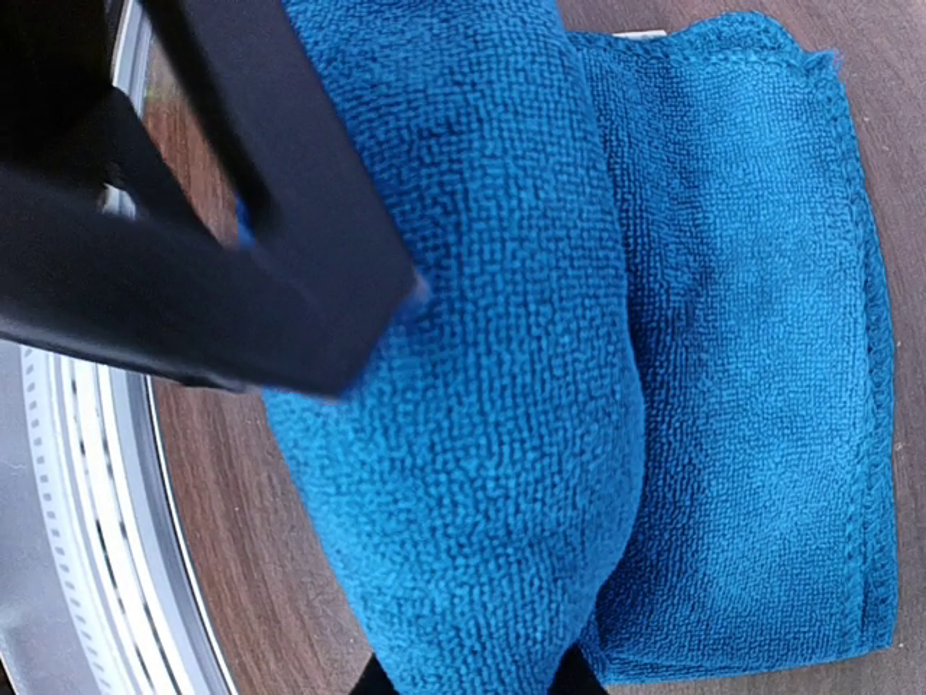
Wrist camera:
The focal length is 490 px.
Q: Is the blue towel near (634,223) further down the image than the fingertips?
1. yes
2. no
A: 2
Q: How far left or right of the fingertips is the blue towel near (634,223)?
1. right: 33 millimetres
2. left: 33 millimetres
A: 1
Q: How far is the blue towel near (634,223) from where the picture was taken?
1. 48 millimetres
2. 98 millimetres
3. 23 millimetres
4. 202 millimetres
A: 2
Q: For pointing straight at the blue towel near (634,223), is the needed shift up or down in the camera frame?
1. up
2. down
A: 1
